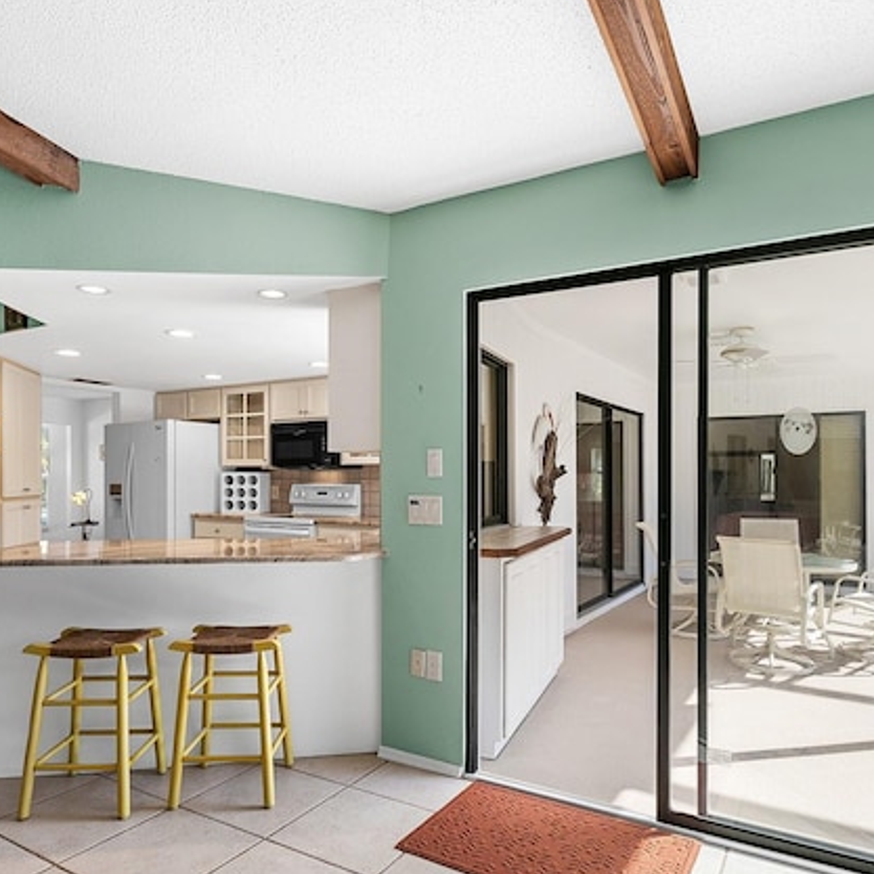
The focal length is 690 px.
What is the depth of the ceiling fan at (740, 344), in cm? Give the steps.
Endpoints: (713, 347), (765, 347)
Actual size ≈ 18.0 cm
Size in the image = 765 - 713 = 52 px
Depth = focal length * actual size / size in the image = 690 * 18.0 / 52 = 238.8 cm
